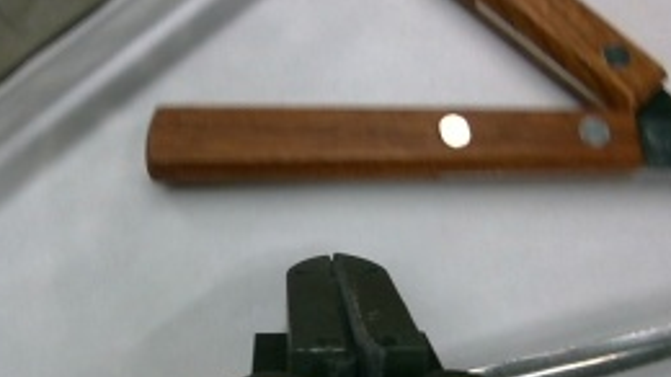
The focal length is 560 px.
How long does the handle at <212, 143> measure from end to end (inches)? Answer: 3.9
how wide is the handle at <212, 143>, more than 0.98in? Yes or no? Answer: no
